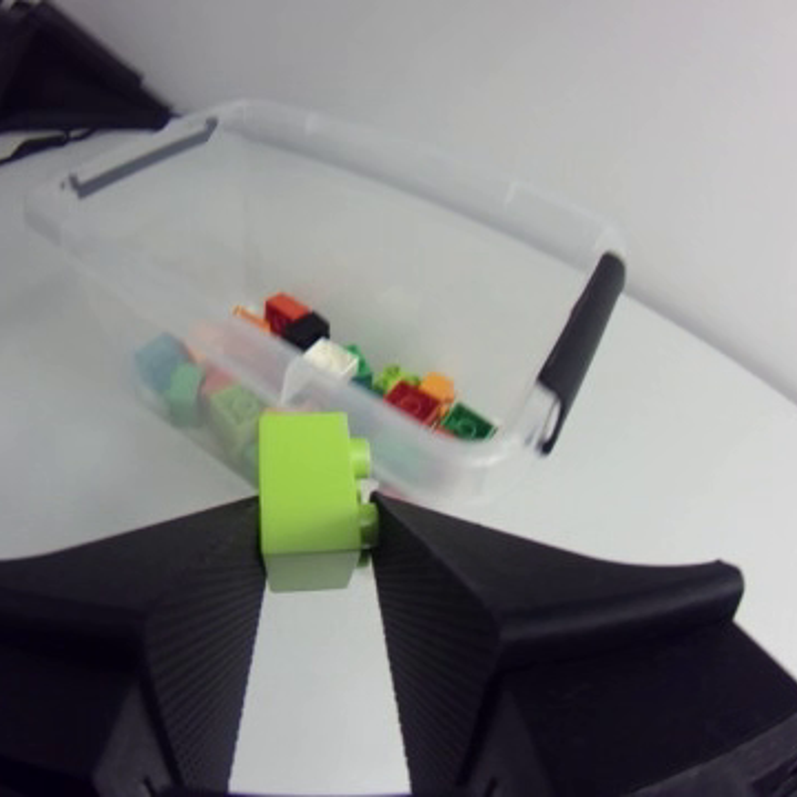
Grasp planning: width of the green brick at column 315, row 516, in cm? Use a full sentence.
Edge to edge, the green brick at column 315, row 516 spans 1.9 centimetres.
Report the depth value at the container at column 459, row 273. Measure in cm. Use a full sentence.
From the lens, the container at column 459, row 273 is about 29.3 centimetres away.
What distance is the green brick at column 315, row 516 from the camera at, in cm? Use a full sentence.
The green brick at column 315, row 516 is at a depth of 9.0 centimetres.
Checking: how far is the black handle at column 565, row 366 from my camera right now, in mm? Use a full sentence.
Relative to the camera, the black handle at column 565, row 366 sits at a depth of 149 millimetres.
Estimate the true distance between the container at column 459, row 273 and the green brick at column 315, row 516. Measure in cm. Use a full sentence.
The direct distance between the container at column 459, row 273 and the green brick at column 315, row 516 works out to 23.5 centimetres.
